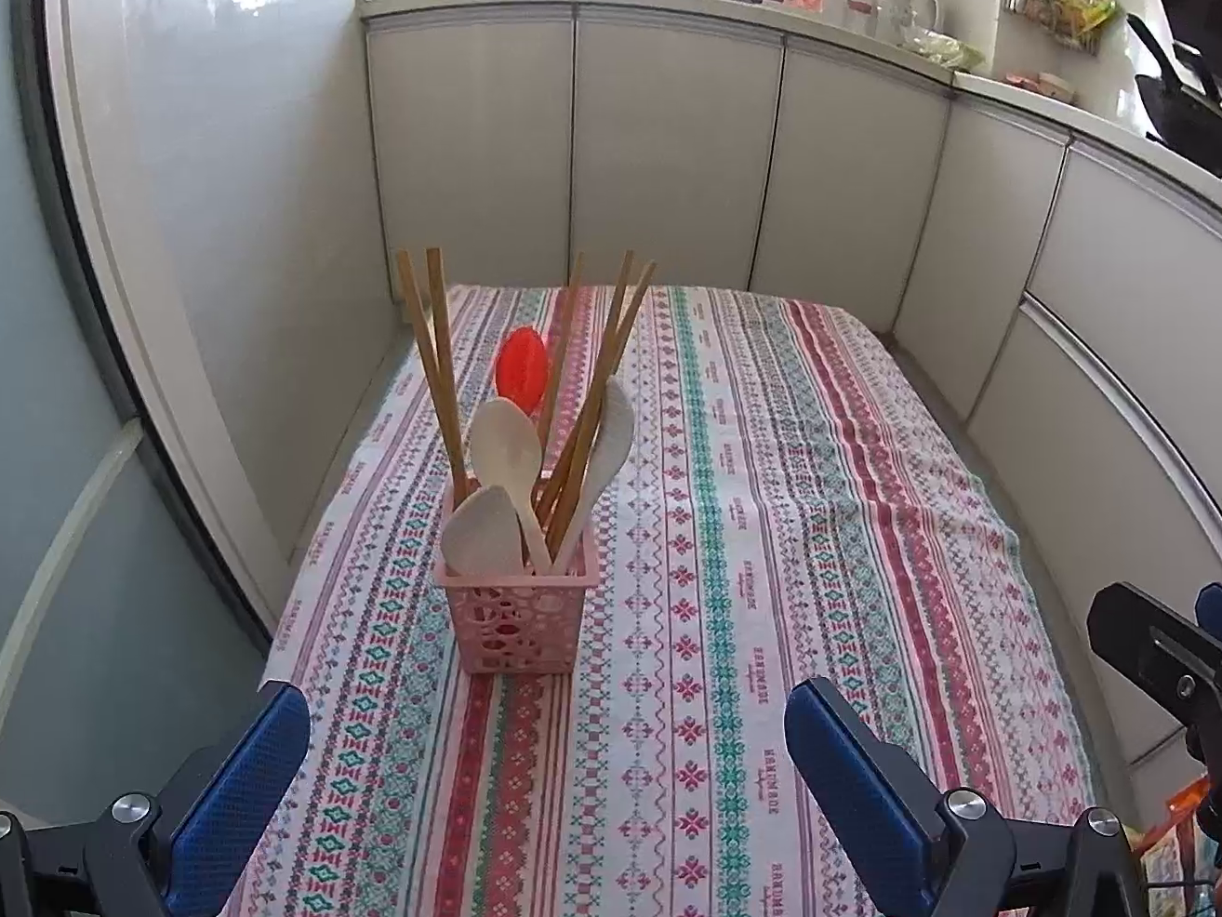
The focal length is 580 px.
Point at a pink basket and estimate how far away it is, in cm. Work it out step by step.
Location: (517, 623)
Opposite edges: (453, 621), (584, 598)
Apparent size = sqrt((584 - 453)**2 + (621 - 598)**2) = 133 px
Physical size ~ 7.1 cm
Depth = focal length * physical size / apparent size = 580 * 7.1 / 133 = 31.0 cm
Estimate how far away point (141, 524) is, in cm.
33.6
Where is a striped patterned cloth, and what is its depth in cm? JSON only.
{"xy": [594, 871], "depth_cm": 26.4}
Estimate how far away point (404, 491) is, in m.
0.449
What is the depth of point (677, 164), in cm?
97.1
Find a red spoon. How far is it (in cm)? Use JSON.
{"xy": [523, 367], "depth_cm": 28.6}
